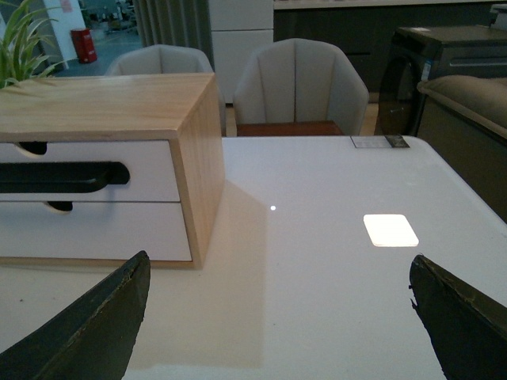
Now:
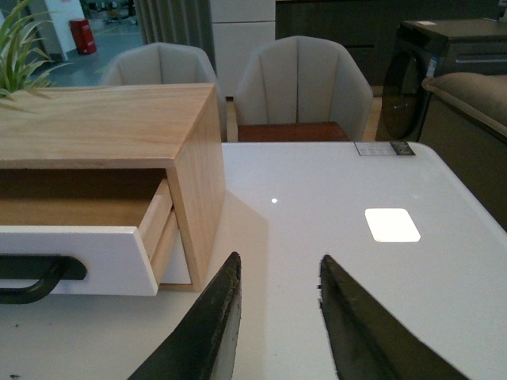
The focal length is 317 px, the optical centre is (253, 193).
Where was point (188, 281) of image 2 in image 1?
[189, 257]
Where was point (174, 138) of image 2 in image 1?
[177, 114]
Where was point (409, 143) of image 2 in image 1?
[403, 137]
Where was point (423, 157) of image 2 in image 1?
[418, 150]
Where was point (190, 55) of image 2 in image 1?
[190, 56]
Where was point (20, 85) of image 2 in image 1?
[26, 77]
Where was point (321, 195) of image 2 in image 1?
[318, 185]
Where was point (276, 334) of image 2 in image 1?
[274, 308]
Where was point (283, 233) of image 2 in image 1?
[281, 218]
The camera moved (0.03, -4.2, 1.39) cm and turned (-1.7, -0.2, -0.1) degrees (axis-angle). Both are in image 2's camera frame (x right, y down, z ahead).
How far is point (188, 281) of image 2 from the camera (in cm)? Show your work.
Match in image 1: (189, 257)
Lens distortion: small
With the camera's turn undone = (189, 257) rotated by (1.7, 0.2, 0.1) degrees = (190, 247)
Parallax in y = 247 - 281 = -34 px
Pixels from centre = 247 - 193 = 54 px
Depth = (focal length · move down - pixels from centre · move ahead) / parallax = (317 · (-4.2) - 54 · 1.39) / (-34) = (-1331.4 - 75.06) / (-34) = -1406.46 / (-34) = 41.4 cm
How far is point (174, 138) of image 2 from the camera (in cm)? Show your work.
Match in image 1: (177, 114)
Lens distortion: small
With the camera's turn undone = (177, 114) rotated by (1.7, 0.2, 0.1) degrees = (178, 104)
Parallax in y = 104 - 138 = -34 px
Pixels from centre = 104 - 193 = -89 px
Depth = (focal length · move down - pixels from centre · move ahead) / parallax = (317 · (-4.2) - (-89) · 1.39) / (-34) = (-1331.4 - (-123.71)) / (-34) = -1207.69 / (-34) = 35.5 cm
